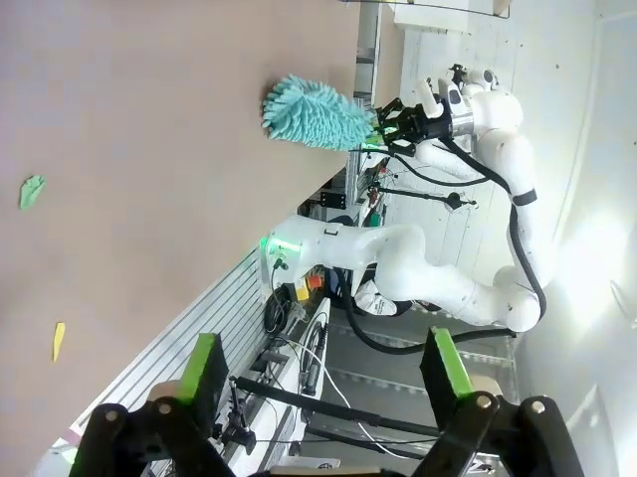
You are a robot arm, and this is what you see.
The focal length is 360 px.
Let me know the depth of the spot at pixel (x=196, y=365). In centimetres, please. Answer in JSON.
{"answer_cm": 11}
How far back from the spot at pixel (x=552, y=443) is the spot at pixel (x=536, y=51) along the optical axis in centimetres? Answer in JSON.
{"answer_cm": 227}
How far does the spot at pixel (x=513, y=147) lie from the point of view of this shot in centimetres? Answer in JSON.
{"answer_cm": 62}
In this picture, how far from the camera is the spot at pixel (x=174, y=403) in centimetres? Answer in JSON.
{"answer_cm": 9}
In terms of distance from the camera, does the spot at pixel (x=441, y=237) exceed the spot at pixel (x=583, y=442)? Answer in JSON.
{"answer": true}
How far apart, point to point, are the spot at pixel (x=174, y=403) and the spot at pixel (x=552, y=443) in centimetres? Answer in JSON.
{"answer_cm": 11}
